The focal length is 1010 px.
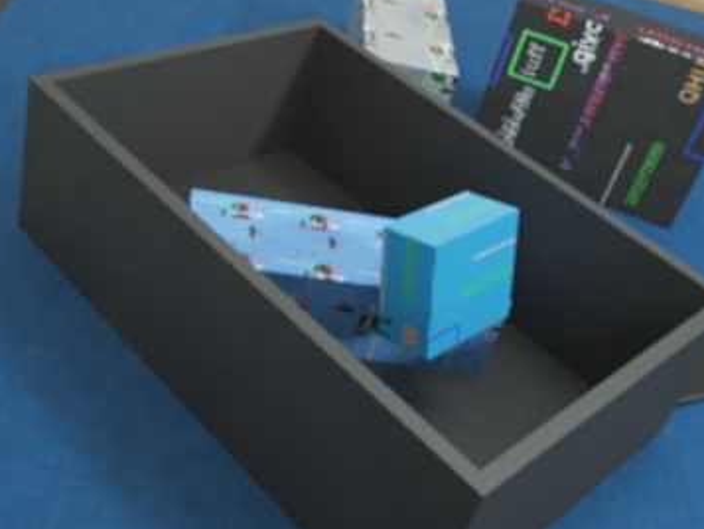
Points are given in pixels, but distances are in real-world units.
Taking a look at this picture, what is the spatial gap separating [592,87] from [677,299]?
0.891 ft

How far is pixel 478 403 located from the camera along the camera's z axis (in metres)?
0.668

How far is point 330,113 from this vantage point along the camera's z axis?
31.64 inches

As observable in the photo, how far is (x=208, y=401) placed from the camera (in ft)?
1.923

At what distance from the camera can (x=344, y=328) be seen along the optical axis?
0.653 metres

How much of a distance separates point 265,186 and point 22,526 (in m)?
0.356

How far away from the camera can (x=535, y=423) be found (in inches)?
26.27

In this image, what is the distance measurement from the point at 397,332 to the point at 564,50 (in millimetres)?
371

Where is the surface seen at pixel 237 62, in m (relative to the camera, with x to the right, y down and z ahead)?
(-0.085, -0.150, 0.737)

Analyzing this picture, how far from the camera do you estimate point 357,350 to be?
666 mm

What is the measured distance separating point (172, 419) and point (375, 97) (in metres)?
0.302

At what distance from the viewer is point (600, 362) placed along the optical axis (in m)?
0.697

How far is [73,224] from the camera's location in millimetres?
635

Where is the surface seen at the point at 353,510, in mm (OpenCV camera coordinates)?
(1, 124, 519)

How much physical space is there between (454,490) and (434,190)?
0.330 metres

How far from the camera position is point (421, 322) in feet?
1.854

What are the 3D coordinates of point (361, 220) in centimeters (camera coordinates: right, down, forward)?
(0.7, -3.0, 68.2)
